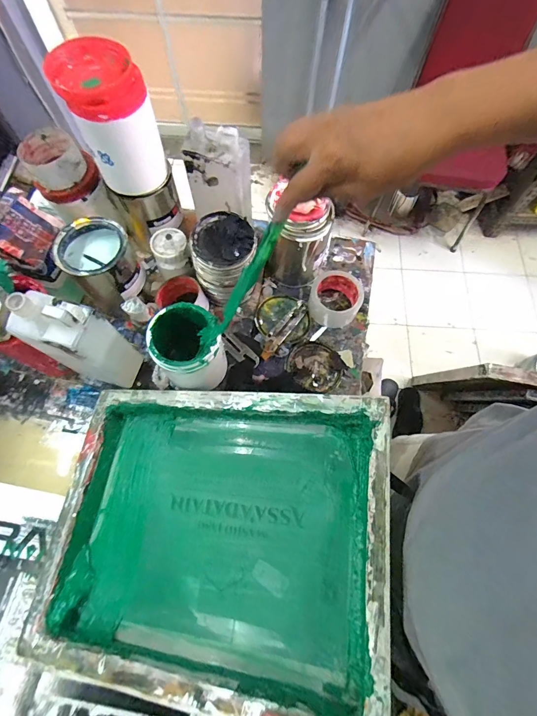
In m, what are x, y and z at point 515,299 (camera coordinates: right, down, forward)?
(1.189, -0.284, 1.671)

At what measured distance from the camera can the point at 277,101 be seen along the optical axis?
1.557 metres

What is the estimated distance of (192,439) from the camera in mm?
539

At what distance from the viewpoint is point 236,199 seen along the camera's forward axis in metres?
0.584

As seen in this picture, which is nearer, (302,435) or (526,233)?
(302,435)

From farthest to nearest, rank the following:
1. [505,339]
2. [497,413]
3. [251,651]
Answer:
[505,339] > [497,413] > [251,651]

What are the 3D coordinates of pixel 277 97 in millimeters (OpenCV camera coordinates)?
(41, -1162, 1543)

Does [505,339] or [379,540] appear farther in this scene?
[505,339]

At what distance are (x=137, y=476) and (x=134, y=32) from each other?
6.413 ft

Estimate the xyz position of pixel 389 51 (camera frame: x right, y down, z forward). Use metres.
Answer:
(0.491, -1.243, 1.407)

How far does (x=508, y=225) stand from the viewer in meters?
1.704

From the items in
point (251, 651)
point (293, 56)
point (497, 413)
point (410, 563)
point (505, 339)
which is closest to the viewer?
point (410, 563)

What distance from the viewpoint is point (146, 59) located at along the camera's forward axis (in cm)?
164.4

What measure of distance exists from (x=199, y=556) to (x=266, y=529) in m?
0.099

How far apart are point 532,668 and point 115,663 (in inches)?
16.89

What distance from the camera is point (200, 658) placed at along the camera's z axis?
0.416 m

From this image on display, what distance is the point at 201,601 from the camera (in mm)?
442

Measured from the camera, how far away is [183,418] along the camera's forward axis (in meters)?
0.557

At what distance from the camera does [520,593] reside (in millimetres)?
222

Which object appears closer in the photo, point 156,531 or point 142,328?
point 156,531

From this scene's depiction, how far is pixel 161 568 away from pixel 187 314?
13.85 inches

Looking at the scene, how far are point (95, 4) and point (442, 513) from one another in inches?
85.58

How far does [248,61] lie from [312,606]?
2097mm
